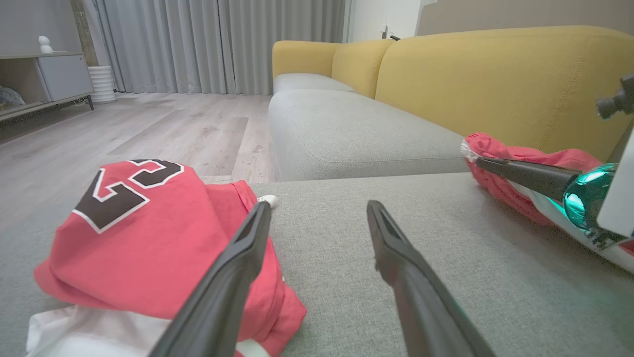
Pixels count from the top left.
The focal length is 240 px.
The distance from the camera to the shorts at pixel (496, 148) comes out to 0.247 m.
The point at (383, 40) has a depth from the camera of 1.534 m.
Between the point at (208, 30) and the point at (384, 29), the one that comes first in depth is the point at (384, 29).
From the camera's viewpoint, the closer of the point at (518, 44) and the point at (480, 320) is the point at (480, 320).
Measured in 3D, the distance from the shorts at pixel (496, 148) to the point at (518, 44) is 0.664 m.
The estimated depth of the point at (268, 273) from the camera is 0.165 m.
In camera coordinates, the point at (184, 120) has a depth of 1.991 m.
